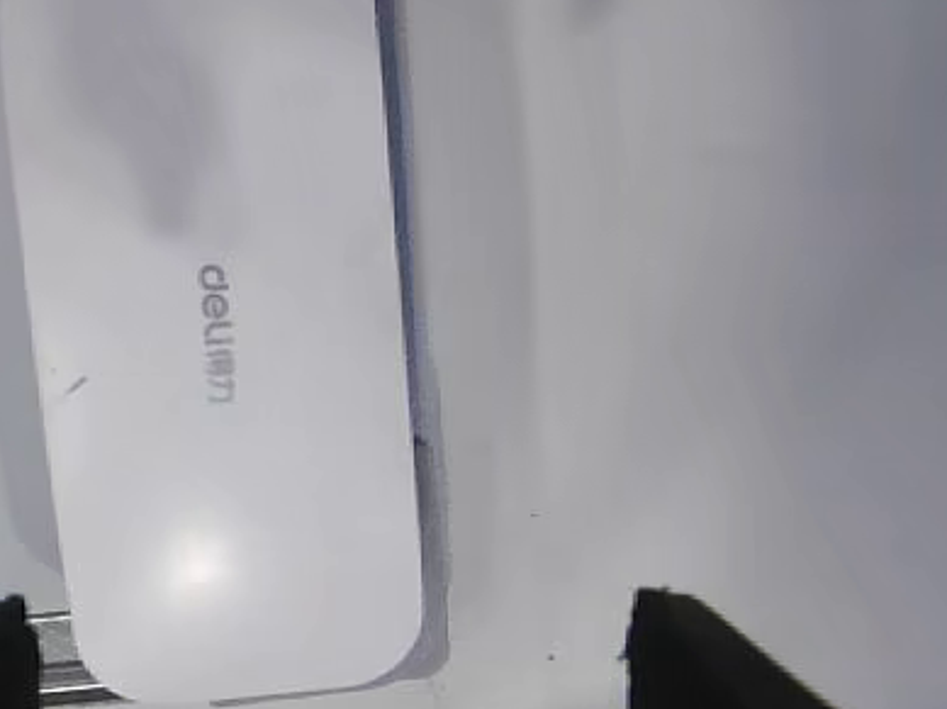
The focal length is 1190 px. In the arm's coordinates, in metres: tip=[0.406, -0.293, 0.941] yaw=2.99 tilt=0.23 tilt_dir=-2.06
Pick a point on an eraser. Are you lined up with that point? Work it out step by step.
Eraser: at (210, 320)
Where the gripper would land: (282, 467)
Gap right in the picture ~ -0.012 m
Gap up in the picture ~ 0.024 m
Picture right, in the arm's axes = (cos(yaw), sin(yaw)) = (cos(2.99), sin(2.99)) = (-0.989, 0.151)
Picture up, in the arm's axes = (-sin(yaw), cos(yaw)) = (-0.151, -0.989)
Move = gap right * picture right + gap up * picture up = -0.012 * (-0.989, 0.151) + 0.024 * (-0.151, -0.989) = (0.008, -0.026) m
Target = tip + move = (0.406, -0.293) + (0.008, -0.026) = (0.414, -0.319) m
Length of the move = sqrt(0.008**2 + (-0.026)**2) = 0.027 m
Lined up (within 0.02 m)? 0.027 >= 0.02, so no
